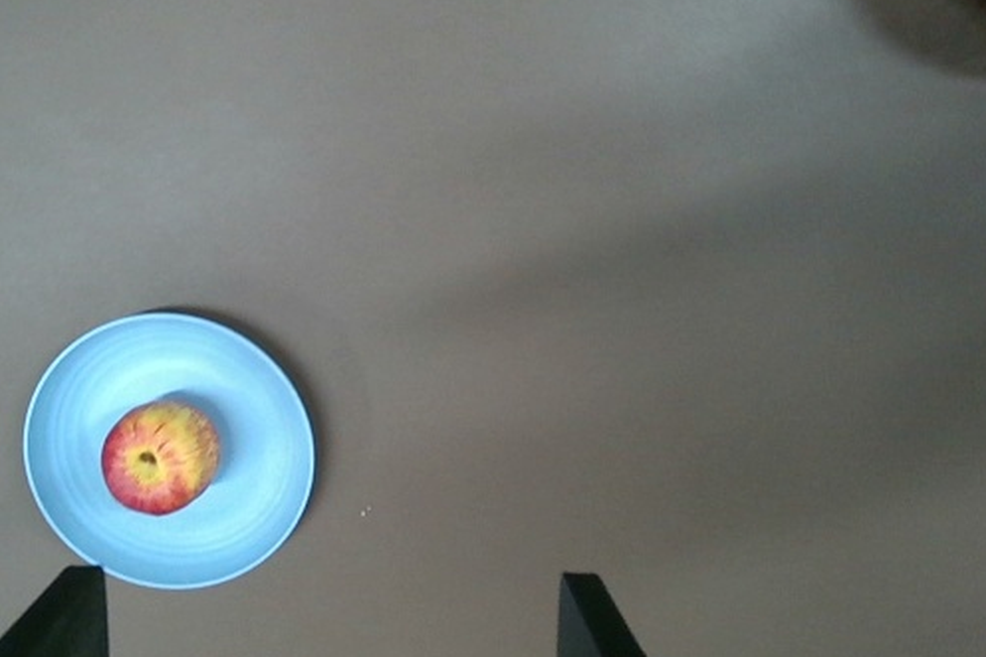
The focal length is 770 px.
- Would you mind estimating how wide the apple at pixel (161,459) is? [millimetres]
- 77 mm
